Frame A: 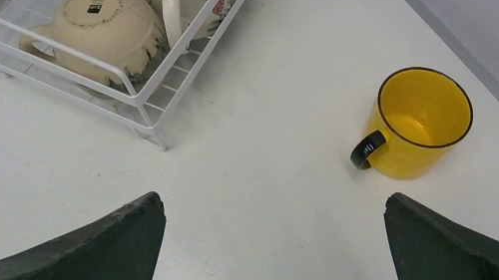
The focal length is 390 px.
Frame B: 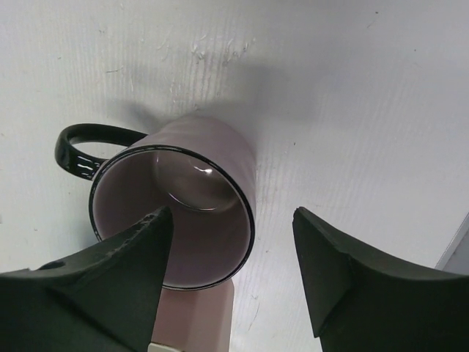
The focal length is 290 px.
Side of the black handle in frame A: right.
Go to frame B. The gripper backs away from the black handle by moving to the right.
